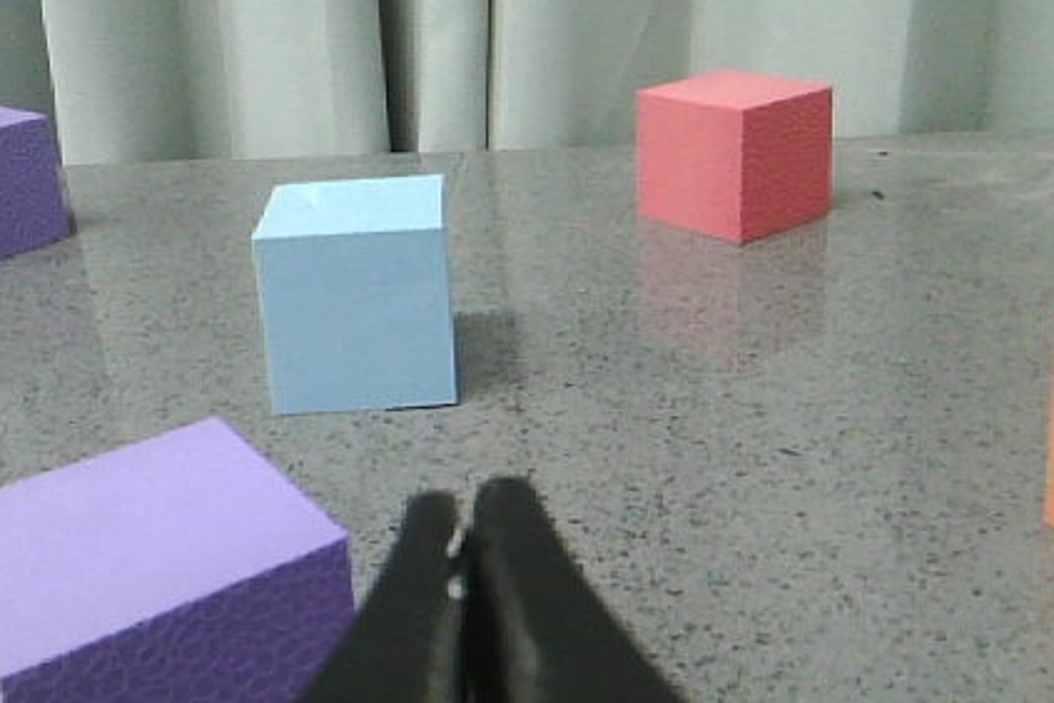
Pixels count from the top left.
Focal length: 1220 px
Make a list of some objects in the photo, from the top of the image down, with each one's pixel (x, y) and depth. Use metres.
- red cube: [731, 155], 0.517 m
- light blue cube: [355, 275], 0.384 m

